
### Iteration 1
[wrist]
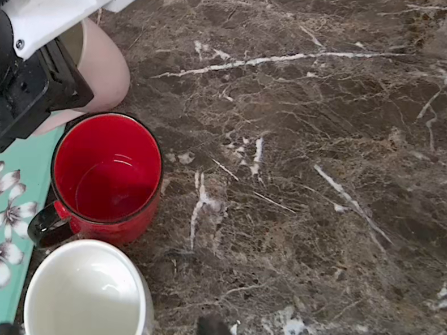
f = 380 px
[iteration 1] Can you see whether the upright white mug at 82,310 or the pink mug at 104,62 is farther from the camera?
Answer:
My answer is the pink mug.
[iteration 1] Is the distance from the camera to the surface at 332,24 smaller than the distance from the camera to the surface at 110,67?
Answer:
No.

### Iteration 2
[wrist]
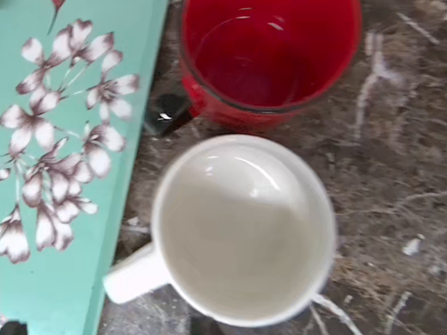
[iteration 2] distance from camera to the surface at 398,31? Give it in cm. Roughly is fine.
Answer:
Estimated at 29 centimetres.
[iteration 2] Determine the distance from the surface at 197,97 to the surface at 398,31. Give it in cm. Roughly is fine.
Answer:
About 17 centimetres, straight-line.

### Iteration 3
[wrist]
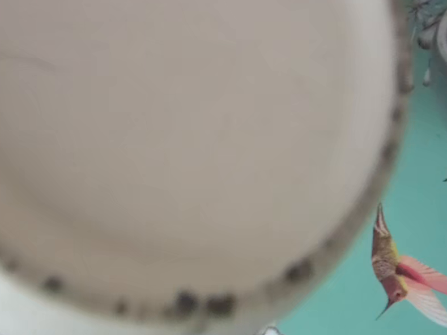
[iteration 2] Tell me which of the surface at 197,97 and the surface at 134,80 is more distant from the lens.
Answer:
That's the surface at 134,80.
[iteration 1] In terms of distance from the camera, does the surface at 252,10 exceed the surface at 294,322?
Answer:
Yes.

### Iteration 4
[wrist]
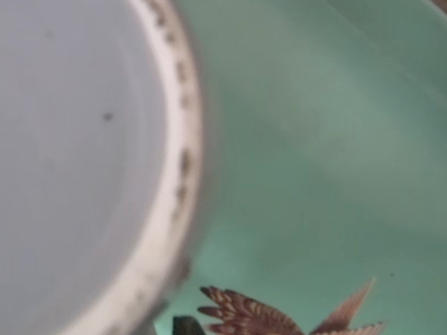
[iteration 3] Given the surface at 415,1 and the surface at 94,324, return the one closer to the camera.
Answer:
Going with the surface at 94,324.
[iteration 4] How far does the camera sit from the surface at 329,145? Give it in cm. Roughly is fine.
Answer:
Depth: 15 centimetres.
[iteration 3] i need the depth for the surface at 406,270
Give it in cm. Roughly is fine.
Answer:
Maybe 30 centimetres.
